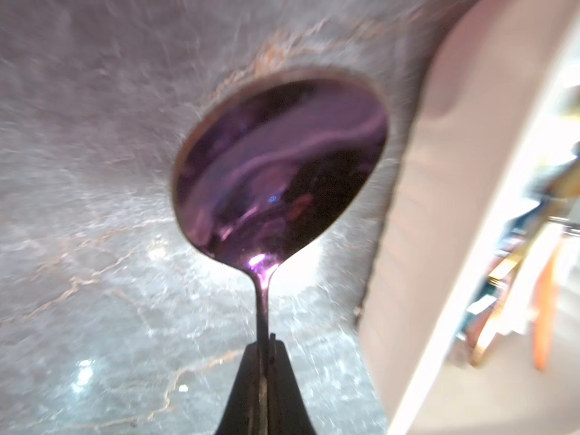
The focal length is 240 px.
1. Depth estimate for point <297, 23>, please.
I'd say 10.6 centimeters.
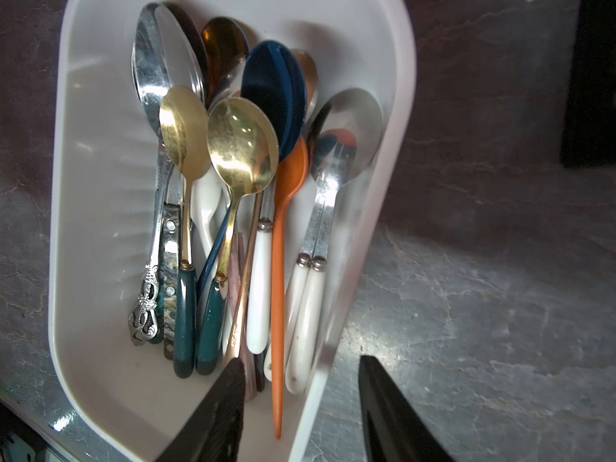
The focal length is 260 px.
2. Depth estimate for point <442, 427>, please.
I'd say 16.2 centimeters.
